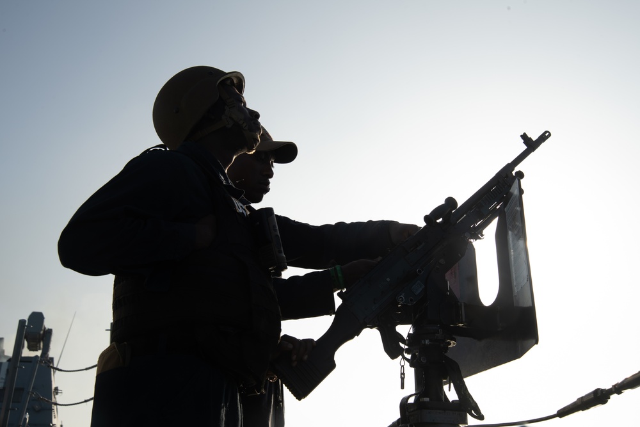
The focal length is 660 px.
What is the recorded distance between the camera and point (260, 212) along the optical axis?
330 centimetres

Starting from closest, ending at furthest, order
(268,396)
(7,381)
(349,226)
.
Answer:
(268,396)
(349,226)
(7,381)

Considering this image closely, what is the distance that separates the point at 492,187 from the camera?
198 inches

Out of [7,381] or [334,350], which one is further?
[7,381]

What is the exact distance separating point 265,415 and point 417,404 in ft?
2.96

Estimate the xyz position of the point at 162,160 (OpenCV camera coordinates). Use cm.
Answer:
(-74, -25, 309)

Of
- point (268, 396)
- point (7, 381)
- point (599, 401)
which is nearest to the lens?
point (599, 401)

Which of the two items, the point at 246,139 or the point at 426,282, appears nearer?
the point at 246,139

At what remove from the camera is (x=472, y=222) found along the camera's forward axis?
487cm

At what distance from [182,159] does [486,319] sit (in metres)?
2.28

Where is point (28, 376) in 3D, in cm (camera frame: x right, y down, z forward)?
(-801, 447, 1808)

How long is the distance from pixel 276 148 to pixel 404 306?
161 cm

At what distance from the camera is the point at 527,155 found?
17.0ft

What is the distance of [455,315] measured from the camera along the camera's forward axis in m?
4.21

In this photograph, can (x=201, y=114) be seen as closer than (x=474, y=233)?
Yes

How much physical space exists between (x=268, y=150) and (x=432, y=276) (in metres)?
1.65

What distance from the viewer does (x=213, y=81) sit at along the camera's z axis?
3719 millimetres

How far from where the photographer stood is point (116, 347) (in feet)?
9.27

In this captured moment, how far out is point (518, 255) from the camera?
4273mm

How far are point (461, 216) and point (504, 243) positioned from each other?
0.40 meters

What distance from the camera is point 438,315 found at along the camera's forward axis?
4.18 m

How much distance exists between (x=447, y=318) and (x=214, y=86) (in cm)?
203

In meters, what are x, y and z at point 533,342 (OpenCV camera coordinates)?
(1.26, 0.76, 3.88)
